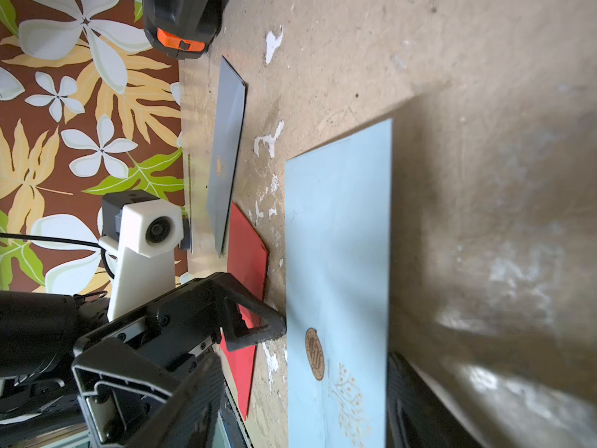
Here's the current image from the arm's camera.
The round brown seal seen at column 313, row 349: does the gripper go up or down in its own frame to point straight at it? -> Down.
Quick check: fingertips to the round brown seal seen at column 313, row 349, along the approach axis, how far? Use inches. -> 1.7 inches.
